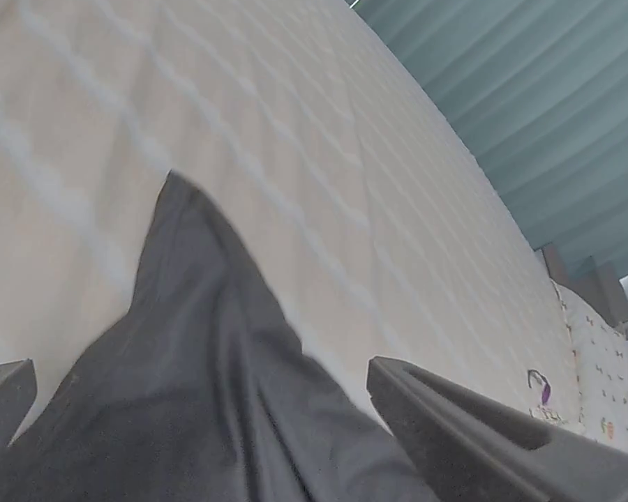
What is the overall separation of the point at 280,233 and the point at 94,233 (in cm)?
14.5

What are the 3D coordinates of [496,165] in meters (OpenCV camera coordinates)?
(0.770, -0.322, 1.474)

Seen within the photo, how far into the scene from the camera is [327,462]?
0.220 meters

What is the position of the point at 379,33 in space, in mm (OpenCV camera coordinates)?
(297, -810, 1272)

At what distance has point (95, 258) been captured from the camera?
15.9 centimetres

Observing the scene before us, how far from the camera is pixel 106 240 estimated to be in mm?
166

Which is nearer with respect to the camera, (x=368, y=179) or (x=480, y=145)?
(x=368, y=179)

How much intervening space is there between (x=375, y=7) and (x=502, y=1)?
1.525 ft

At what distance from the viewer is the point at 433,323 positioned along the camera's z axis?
0.419m

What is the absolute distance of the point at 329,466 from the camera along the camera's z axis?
0.722 ft

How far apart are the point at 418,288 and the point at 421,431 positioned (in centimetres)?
35.5

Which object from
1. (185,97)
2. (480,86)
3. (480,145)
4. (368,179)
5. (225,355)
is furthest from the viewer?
(480,145)

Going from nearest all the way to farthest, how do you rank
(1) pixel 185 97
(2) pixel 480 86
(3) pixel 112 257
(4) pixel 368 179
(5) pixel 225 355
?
1. (3) pixel 112 257
2. (5) pixel 225 355
3. (1) pixel 185 97
4. (4) pixel 368 179
5. (2) pixel 480 86

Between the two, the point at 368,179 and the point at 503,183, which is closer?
the point at 368,179

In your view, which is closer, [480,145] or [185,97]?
[185,97]

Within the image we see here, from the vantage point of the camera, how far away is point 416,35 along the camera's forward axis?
124.4cm

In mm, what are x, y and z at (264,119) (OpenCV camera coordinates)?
(-43, -122, 323)

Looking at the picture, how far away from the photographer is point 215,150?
25.7 centimetres

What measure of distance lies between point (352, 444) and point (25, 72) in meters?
0.325

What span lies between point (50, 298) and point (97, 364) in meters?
0.037

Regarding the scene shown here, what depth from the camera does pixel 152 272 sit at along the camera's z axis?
17.7 centimetres

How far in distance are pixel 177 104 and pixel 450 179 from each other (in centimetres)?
63.7

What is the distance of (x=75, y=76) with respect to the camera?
0.183 metres
